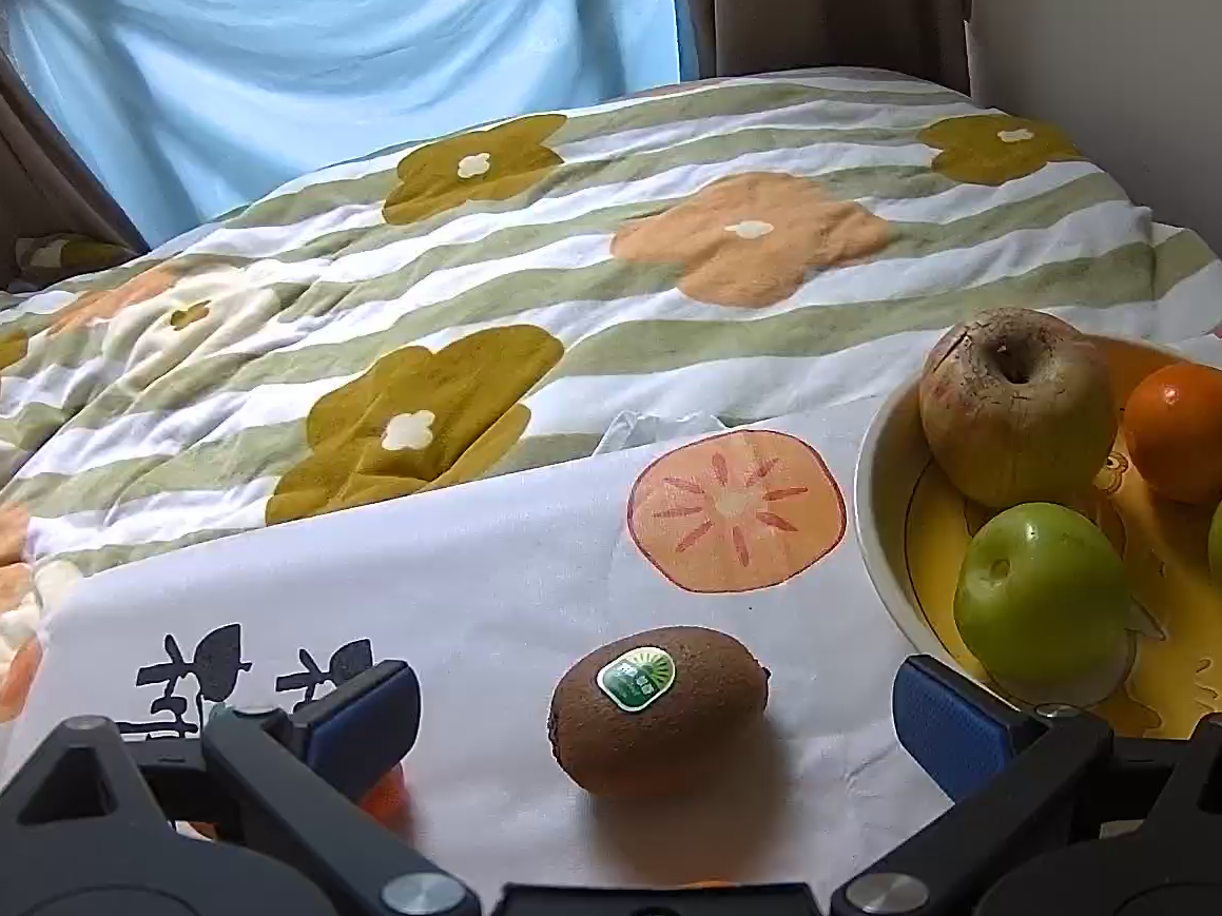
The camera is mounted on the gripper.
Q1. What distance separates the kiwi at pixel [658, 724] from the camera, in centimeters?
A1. Looks like 20.8 cm.

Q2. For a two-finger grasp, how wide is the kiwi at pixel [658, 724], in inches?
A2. That'd be about 1.7 in.

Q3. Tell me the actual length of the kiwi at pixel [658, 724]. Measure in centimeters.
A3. It's 6.2 cm long.

